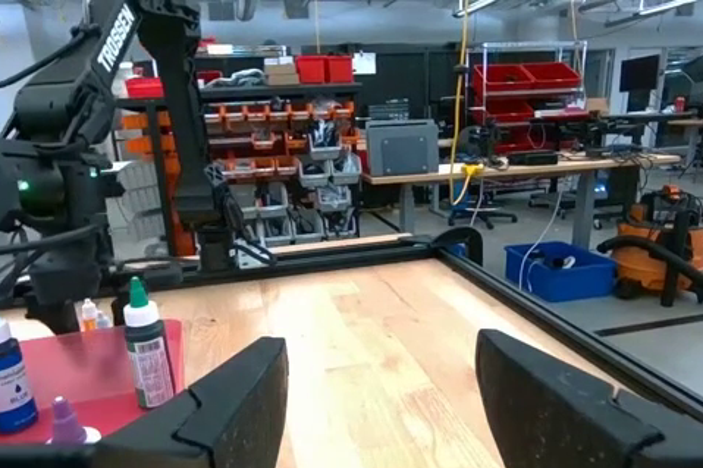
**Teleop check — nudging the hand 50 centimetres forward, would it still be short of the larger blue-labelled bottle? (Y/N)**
N

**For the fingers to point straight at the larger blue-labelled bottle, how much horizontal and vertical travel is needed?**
28.8 centimetres left, then 17.0 centimetres down

